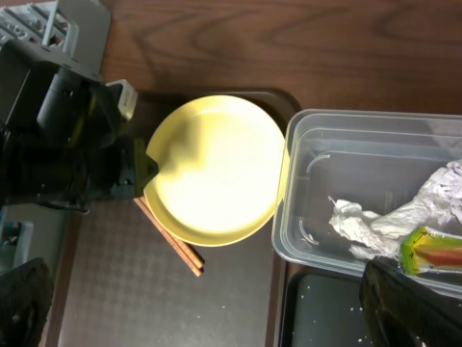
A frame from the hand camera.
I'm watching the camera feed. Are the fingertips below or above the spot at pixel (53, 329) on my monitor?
above
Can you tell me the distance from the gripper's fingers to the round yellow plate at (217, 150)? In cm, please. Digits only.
31.3
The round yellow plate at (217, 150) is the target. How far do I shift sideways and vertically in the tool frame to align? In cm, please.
right 1.7, down 7.0
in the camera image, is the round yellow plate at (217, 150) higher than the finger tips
yes
